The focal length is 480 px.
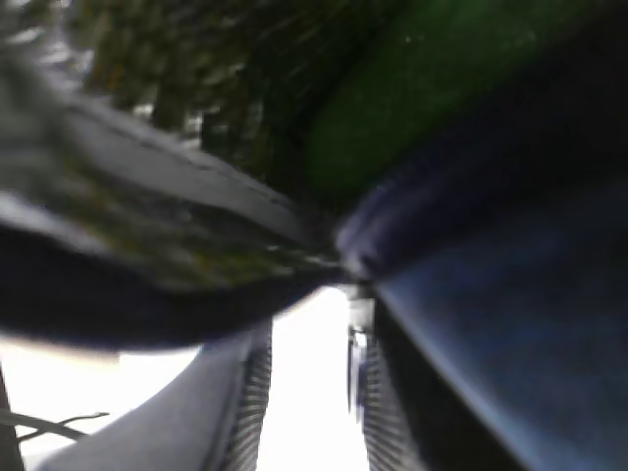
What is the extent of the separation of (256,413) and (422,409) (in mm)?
41

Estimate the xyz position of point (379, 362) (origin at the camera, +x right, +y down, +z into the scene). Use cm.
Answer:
(1.2, 2.7, 8.9)

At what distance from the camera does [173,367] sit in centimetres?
21.4

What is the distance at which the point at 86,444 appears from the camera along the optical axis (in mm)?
61

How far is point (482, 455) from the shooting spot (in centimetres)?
5.7

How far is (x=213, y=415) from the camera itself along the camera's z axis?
0.223ft

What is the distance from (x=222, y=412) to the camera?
69 mm

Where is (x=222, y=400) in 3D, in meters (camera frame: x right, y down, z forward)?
(-0.014, 0.027, 0.072)

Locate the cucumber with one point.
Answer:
(432, 88)

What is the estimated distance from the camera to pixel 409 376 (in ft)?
0.26

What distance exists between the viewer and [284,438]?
18.8 centimetres

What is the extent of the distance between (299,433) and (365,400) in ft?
0.30

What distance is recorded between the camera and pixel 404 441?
68 millimetres

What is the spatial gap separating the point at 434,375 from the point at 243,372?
32mm
